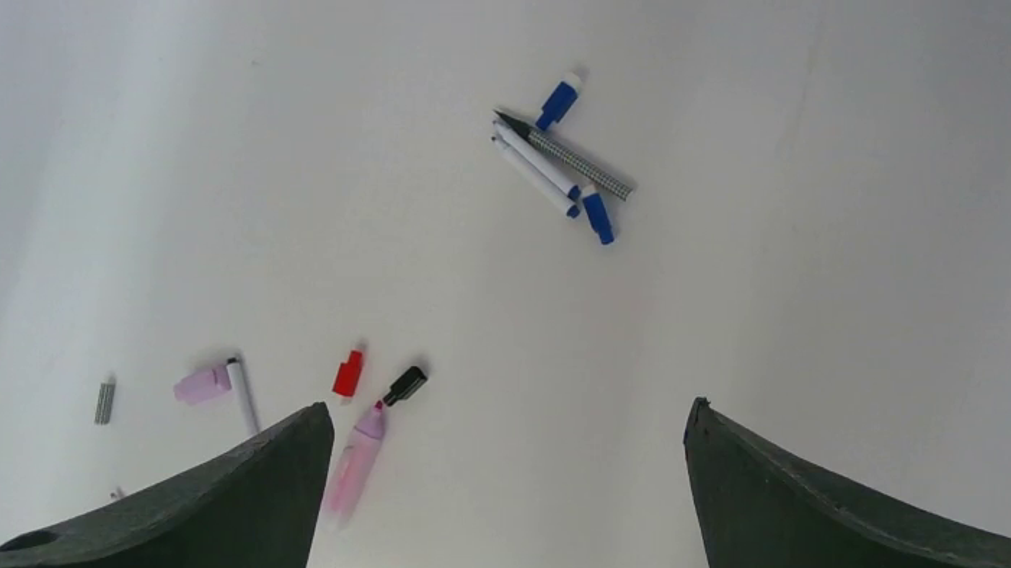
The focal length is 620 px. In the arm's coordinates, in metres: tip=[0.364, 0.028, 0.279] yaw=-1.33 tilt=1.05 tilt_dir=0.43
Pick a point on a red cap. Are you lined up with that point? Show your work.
Red cap: at (349, 368)
Spot straight below the gripper: (633, 421)
Gap right in the picture ≈ -0.204 m
Gap up in the picture ≈ 0.038 m
Picture right, in the arm's axes = (cos(yaw), sin(yaw)) = (cos(-1.33), sin(-1.33)) = (0.238, -0.971)
Picture up, in the arm's axes = (-sin(yaw), cos(yaw)) = (0.971, 0.238)
Move = gap right × picture right + gap up × picture up = -0.204 × (0.238, -0.971) + 0.038 × (0.971, 0.238) = (-0.012, 0.207) m
New position = tip + move = (0.364, 0.028) + (-0.012, 0.207) = (0.352, 0.235) m
Length of the move = √((-0.012)² + 0.207²) = 0.207 m
Lined up (within 0.02 m)? 0.207 ≥ 0.02, so no
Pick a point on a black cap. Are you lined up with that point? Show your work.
Black cap: at (413, 378)
Spot straight below the gripper: (633, 421)
Gap right in the picture ≈ -0.152 m
Gap up in the picture ≈ 0.030 m
Picture right, in the arm's axes = (cos(yaw), sin(yaw)) = (cos(-1.33), sin(-1.33)) = (0.238, -0.971)
Picture up, in the arm's axes = (-sin(yaw), cos(yaw)) = (0.971, 0.238)
Move = gap right × picture right + gap up × picture up = -0.152 × (0.238, -0.971) + 0.030 × (0.971, 0.238) = (-0.007, 0.155) m
New position = tip + move = (0.364, 0.028) + (-0.007, 0.155) = (0.357, 0.183) m
Length of the move = √((-0.007)² + 0.155²) = 0.155 m
Lined up (within 0.02 m)? 0.155 ≥ 0.02, so no
